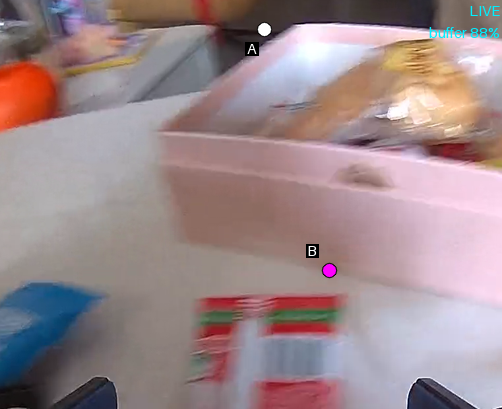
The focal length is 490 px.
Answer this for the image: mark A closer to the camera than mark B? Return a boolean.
False
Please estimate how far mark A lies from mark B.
Straight line: 249.1 centimetres.
